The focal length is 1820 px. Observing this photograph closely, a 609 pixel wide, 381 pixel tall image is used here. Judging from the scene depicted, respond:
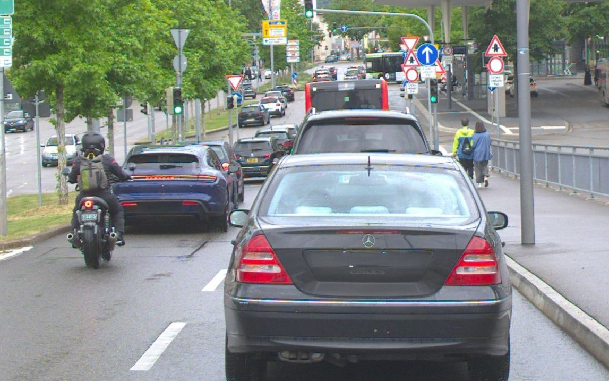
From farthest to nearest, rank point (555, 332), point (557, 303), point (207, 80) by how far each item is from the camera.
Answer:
point (207, 80) → point (557, 303) → point (555, 332)

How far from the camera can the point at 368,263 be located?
9.85m

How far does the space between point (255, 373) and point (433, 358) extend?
44.9 inches

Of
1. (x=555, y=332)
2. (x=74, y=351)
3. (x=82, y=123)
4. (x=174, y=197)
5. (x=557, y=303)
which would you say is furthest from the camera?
(x=82, y=123)

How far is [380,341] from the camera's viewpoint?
977 centimetres

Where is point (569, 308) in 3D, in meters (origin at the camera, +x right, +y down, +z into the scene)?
(2.11, 0.93, 14.45)

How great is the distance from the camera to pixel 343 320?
9807mm

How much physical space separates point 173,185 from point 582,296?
1347 cm

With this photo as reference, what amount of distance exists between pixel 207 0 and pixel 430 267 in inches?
2230

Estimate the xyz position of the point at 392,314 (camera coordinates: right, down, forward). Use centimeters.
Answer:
(48, 66, 980)

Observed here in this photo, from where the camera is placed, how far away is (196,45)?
57608 millimetres

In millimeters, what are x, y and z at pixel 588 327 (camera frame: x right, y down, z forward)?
(2057, 982, 13151)

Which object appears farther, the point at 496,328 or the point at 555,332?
the point at 555,332

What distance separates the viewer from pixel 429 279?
9.76 metres

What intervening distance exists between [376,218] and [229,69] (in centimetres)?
6450

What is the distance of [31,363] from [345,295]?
3.28 meters

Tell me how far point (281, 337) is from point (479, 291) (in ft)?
3.64

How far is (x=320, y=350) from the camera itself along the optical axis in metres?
9.87

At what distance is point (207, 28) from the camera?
65889mm

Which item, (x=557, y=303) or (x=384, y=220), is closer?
(x=384, y=220)

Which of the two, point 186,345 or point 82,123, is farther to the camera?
point 82,123

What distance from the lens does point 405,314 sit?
982cm

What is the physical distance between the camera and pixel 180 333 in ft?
46.0
